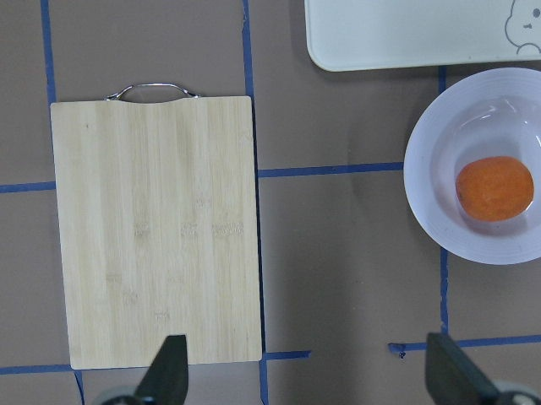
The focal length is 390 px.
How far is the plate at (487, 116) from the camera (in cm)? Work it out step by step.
Physical size ≈ 22.5 cm
Opposite edges: (472, 76), (472, 260)
Size in pixels = 260 − 76 = 184 px
Distance = focal length × physical size / size in pixels = 390 × 22.5 / 184 = 47.7 cm
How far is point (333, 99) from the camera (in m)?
0.49
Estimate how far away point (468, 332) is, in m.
0.52
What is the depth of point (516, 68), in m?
0.46
